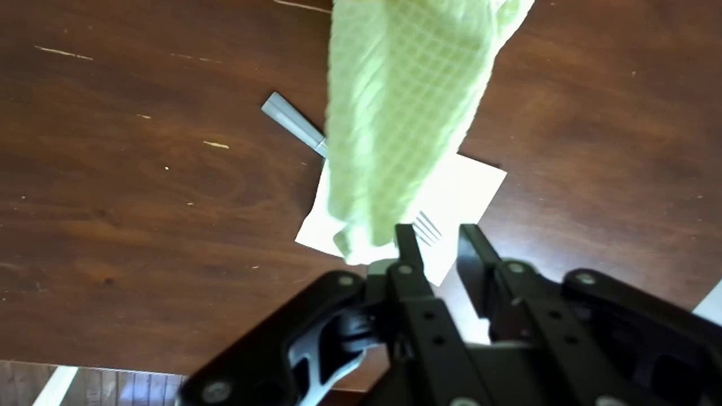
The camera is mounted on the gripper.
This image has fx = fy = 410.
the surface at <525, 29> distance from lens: 33 cm
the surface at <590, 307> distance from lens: 11 cm
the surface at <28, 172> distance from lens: 34 cm
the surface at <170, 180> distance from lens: 36 cm
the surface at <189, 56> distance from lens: 31 cm
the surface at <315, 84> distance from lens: 33 cm
